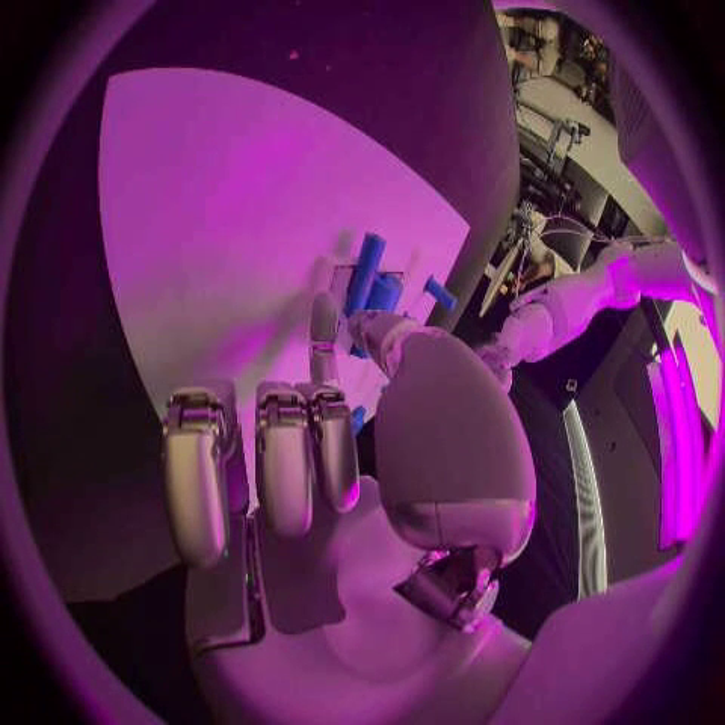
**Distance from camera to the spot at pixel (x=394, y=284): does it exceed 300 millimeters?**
no

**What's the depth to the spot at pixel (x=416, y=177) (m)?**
It's about 0.135 meters away.

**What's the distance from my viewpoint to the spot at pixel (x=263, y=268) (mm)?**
The spot at pixel (x=263, y=268) sits about 97 millimeters away.

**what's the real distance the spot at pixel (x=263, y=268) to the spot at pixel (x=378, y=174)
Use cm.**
8.8 centimeters or so.

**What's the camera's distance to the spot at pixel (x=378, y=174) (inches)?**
I'd say 4.4 inches.

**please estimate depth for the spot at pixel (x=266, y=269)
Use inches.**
About 3.9 inches from the camera.

